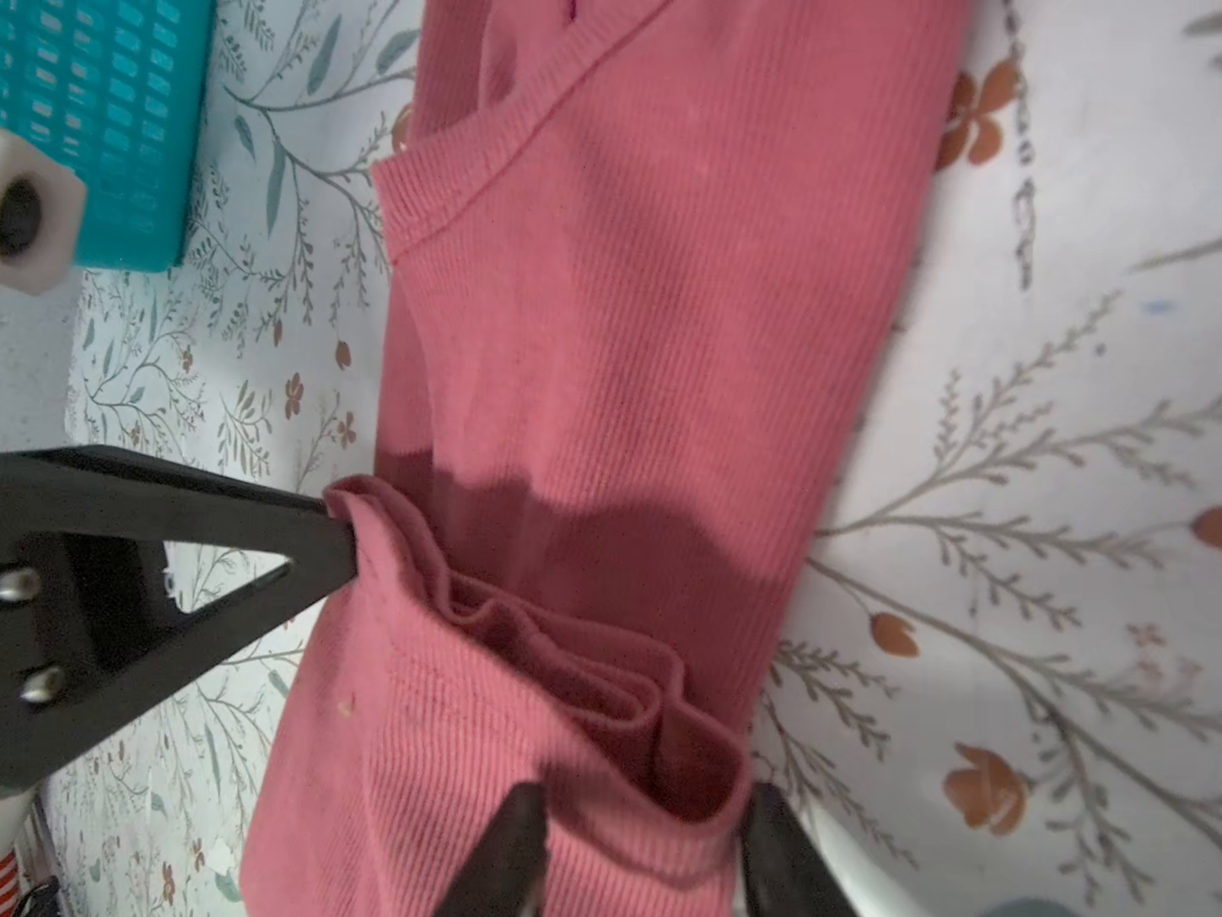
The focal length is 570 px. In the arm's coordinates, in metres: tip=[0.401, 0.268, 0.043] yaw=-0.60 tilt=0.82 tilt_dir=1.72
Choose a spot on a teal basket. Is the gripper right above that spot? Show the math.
Teal basket: at (85, 75)
Going straight down, the gripper lands at: (639, 815)
Offset right in the picture ≈ -0.286 m
Offset up in the picture ≈ 0.243 m
Picture right, in the arm's axes = (cos(yaw), sin(yaw)) = (cos(-0.60), sin(-0.60)) = (0.825, -0.565)
Picture up, in the arm's axes = (-sin(yaw), cos(yaw)) = (0.565, 0.825)
Move = offset right × picture right + offset up × picture up = -0.286 × (0.825, -0.565) + 0.243 × (0.565, 0.825) = (-0.099, 0.362) m
New position = tip + move = (0.401, 0.268) + (-0.099, 0.362) = (0.302, 0.630) m
Distance to move = √((-0.099)² + 0.362²) = 0.375 m
Lined up (within 0.02 m)? 0.375 ≥ 0.02, so no
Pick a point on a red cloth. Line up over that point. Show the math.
Red cloth: at (653, 191)
Going straight down, the gripper lands at: (639, 815)
Offset right in the picture ≈ 0.002 m
Offset up in the picture ≈ 0.103 m
Picture right, in the arm's axes = (cos(yaw), sin(yaw)) = (cos(-0.60), sin(-0.60)) = (0.825, -0.565)
Picture up, in the arm's axes = (-sin(yaw), cos(yaw)) = (0.565, 0.825)
Move = offset right × picture right + offset up × picture up = 0.002 × (0.825, -0.565) + 0.103 × (0.565, 0.825) = (0.060, 0.084) m
New position = tip + move = (0.401, 0.268) + (0.060, 0.084) = (0.461, 0.352) m
Distance to move = √(0.060² + 0.084²) = 0.103 m
Lined up before moving (within 0.02 m)? 0.103 ≥ 0.02, so no
